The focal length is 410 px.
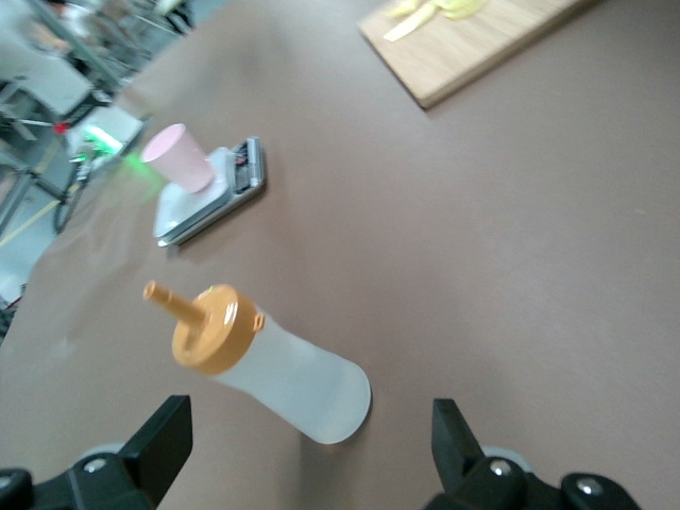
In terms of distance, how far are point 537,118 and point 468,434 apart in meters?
0.387

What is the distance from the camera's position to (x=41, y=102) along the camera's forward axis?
103.1 cm

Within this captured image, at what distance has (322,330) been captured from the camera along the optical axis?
15.86 inches

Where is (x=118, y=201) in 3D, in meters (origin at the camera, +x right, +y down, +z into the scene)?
(-0.500, -0.124, 0.912)

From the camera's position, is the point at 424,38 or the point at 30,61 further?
the point at 30,61

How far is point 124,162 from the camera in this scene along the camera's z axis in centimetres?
105.1

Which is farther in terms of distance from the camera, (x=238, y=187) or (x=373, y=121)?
(x=238, y=187)

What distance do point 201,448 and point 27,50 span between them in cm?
104.8

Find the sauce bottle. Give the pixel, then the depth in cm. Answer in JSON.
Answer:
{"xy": [276, 370], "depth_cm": 25.9}

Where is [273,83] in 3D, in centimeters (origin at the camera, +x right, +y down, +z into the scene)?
(-14.1, -35.4, 83.6)

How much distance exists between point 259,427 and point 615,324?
0.301 metres

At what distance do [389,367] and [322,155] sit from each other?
344mm

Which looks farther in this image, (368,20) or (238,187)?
(368,20)

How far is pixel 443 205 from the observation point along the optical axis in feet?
1.361

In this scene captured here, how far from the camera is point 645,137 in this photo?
341 mm

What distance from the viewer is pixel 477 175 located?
413mm

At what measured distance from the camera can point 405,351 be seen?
1.130 ft

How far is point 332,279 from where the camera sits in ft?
1.432
